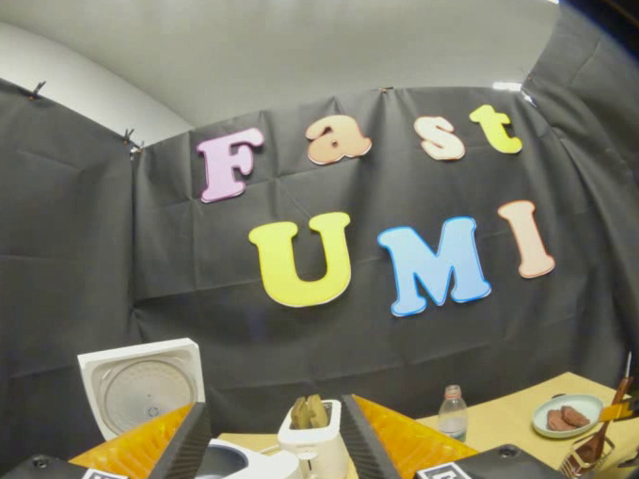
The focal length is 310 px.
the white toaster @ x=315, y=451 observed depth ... 45 centimetres.
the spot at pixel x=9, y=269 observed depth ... 51 centimetres.
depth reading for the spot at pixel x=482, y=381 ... 76 centimetres.
